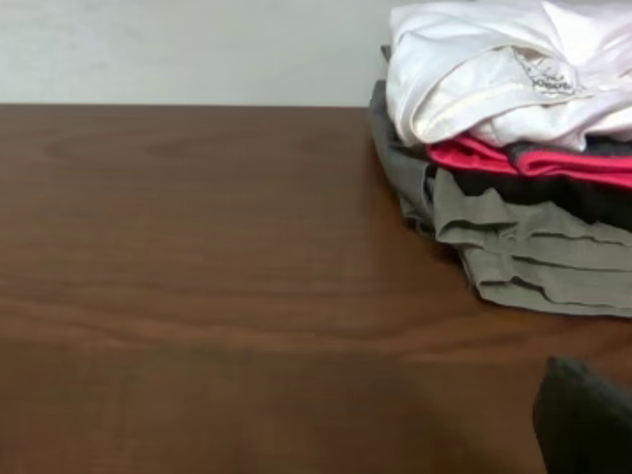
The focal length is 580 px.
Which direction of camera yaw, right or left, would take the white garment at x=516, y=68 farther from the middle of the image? left
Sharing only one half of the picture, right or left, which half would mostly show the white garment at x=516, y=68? right
